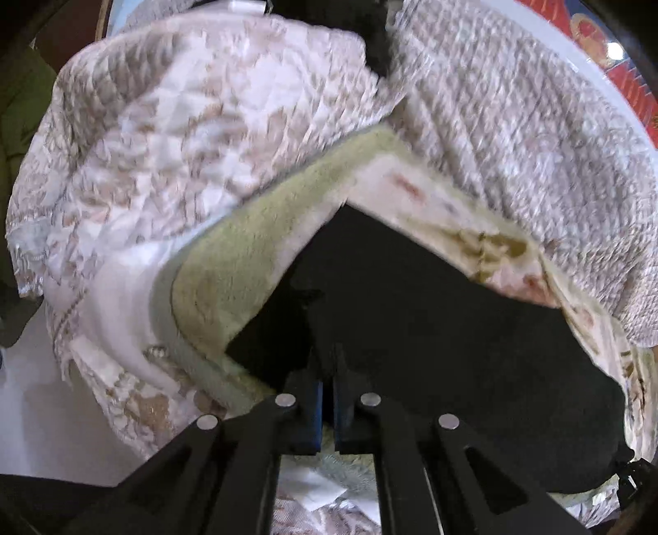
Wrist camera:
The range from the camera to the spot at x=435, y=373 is 0.136 m.
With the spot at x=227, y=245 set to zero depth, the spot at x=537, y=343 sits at 0.038 m.
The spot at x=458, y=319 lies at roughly 0.167 m from the camera.
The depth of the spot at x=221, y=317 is 0.123 m.
